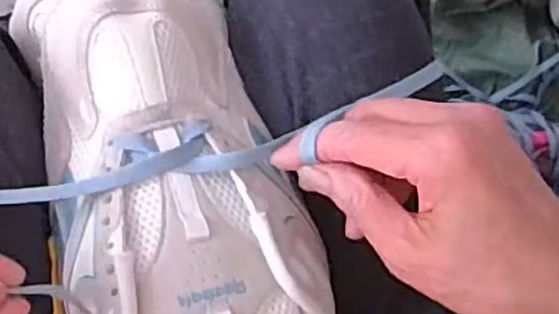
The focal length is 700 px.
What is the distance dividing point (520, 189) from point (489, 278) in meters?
0.036

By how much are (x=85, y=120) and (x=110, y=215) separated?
0.058 m

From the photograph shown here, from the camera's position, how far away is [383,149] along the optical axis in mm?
283

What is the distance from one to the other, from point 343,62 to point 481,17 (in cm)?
60.3

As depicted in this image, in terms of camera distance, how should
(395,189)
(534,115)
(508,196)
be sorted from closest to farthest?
(508,196), (395,189), (534,115)

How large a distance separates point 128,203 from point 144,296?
4.4 cm

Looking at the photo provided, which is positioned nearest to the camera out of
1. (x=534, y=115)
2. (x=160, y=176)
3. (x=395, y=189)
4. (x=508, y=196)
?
(x=508, y=196)

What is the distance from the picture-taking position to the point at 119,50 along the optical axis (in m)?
0.336

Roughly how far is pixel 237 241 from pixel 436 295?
0.092m

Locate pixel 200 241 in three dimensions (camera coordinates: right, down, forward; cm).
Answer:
(-3.6, 3.8, 31.5)

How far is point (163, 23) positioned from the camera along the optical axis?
0.345 m

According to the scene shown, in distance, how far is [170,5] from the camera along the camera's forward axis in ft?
1.161

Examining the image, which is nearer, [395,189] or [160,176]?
[395,189]

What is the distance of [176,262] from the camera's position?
31.1 centimetres

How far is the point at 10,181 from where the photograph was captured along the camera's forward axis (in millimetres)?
332

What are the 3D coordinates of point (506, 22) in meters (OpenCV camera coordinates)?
(0.282, -0.167, 0.889)

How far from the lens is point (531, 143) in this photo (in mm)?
779

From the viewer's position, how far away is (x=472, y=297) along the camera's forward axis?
0.902ft

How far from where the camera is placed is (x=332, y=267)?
0.371m

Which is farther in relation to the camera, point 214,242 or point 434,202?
point 214,242

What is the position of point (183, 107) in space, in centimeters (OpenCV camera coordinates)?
(-4.7, -2.4, 34.2)

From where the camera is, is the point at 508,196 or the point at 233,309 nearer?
the point at 508,196

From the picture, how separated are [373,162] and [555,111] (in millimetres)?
721
